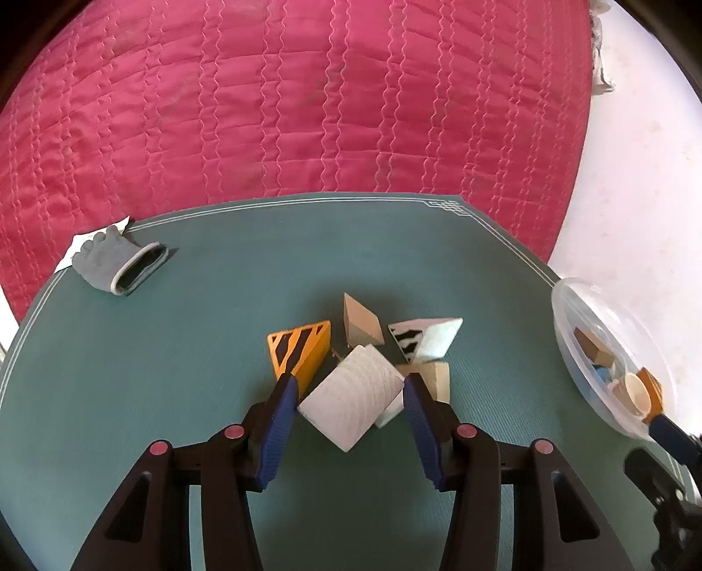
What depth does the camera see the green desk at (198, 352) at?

0.174 metres

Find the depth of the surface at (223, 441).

0.070 metres

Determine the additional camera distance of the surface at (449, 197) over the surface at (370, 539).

0.383 metres

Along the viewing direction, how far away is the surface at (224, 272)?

0.247 metres

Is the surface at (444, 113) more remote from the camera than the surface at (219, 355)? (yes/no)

Yes

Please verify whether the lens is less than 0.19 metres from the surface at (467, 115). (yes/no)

No

